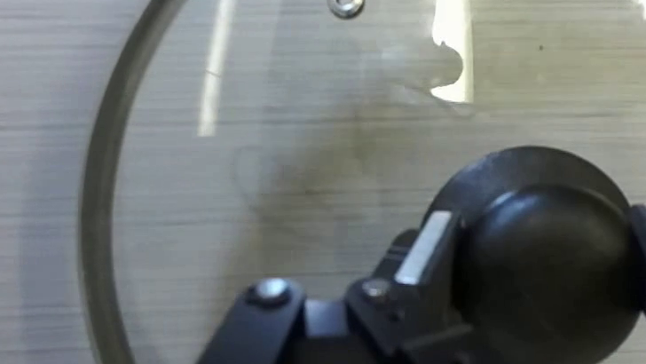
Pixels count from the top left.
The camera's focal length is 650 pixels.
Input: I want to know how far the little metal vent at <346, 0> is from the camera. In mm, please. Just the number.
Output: 223
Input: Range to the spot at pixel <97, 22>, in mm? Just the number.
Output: 232
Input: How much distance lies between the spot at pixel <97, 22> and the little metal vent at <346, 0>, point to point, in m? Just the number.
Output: 0.084
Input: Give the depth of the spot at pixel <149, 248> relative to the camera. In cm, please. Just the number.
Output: 24.0
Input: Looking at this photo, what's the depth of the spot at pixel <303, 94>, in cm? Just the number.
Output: 22.8
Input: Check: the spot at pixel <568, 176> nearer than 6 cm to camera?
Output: No
